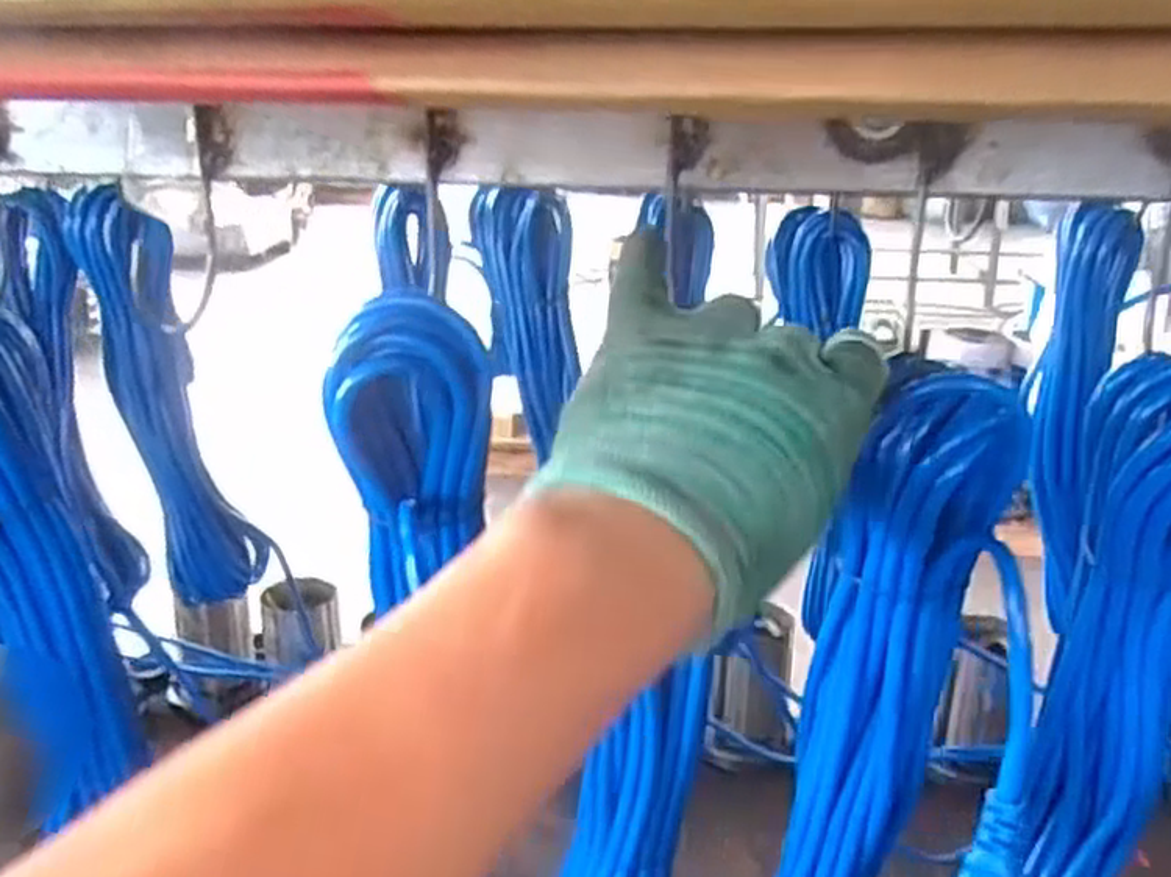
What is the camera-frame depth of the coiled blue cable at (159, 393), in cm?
86.5
